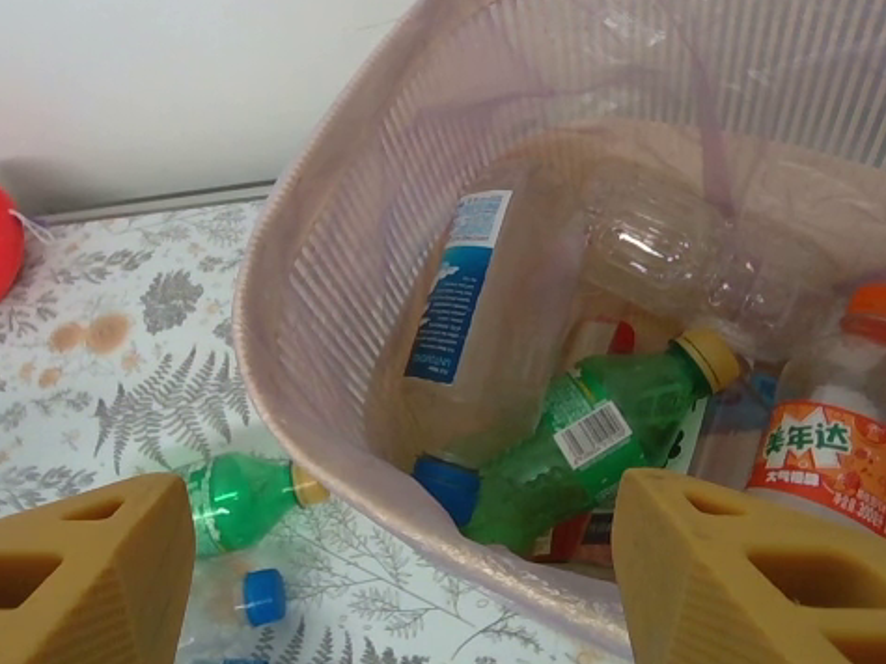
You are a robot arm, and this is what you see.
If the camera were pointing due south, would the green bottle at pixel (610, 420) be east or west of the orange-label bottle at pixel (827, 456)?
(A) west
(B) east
B
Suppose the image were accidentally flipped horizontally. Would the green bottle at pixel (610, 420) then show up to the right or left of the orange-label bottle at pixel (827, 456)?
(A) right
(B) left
A
